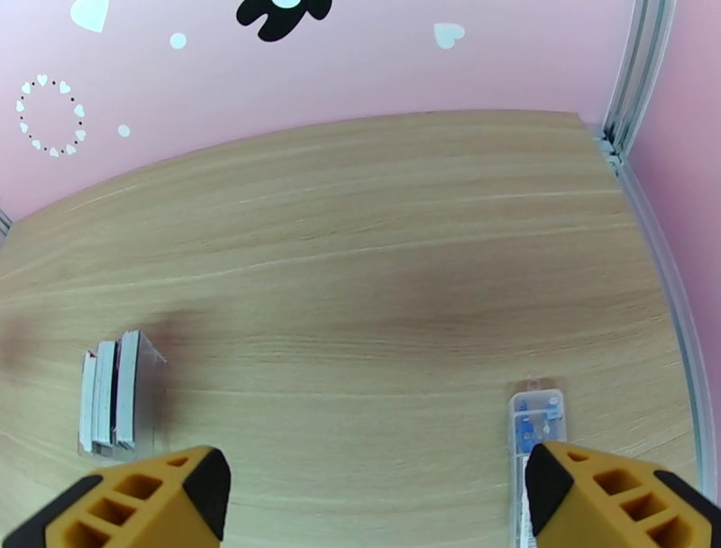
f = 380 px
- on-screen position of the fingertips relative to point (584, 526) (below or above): Above.
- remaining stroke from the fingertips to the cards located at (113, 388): 109 millimeters.
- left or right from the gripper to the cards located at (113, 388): Left.
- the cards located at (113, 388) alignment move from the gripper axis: Left: 202 millimeters / down: 91 millimeters.
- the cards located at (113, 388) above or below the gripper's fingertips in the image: Above.
